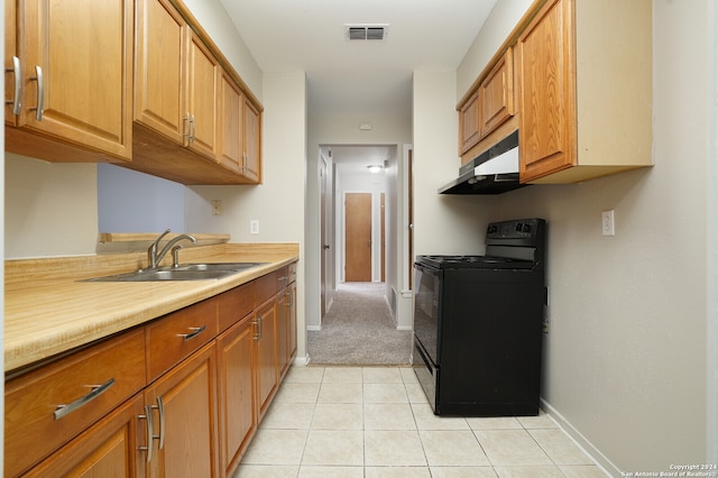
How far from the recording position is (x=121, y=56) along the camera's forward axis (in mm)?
1167

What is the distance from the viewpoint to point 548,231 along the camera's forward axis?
192cm

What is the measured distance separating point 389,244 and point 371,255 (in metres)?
2.68

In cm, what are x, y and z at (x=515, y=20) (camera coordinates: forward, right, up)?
(177, 83, 116)

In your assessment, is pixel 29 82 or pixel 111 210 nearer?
pixel 29 82

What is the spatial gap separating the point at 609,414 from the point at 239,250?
2.49 meters

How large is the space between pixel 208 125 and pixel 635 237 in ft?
6.84

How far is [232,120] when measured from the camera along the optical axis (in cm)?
218

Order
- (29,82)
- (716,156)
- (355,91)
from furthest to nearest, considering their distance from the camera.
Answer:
(355,91) → (716,156) → (29,82)

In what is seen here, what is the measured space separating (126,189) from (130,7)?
3.30 ft

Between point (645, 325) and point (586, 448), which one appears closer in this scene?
point (645, 325)

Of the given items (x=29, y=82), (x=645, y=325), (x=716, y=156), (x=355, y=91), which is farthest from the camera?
(x=355, y=91)

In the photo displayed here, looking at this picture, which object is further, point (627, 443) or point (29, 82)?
point (627, 443)

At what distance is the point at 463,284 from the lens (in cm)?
189

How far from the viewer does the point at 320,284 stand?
12.0 feet

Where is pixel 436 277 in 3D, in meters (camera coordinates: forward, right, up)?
(1.98, 0.46, -0.23)

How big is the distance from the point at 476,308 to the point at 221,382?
1.36m

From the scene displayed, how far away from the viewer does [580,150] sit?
4.17ft

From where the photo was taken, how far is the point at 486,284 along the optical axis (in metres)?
1.89

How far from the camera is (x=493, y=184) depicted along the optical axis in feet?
7.05

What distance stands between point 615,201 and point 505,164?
551mm

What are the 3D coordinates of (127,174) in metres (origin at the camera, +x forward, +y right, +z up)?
(1.90, -1.32, 0.37)

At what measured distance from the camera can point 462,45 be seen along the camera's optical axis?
239 cm
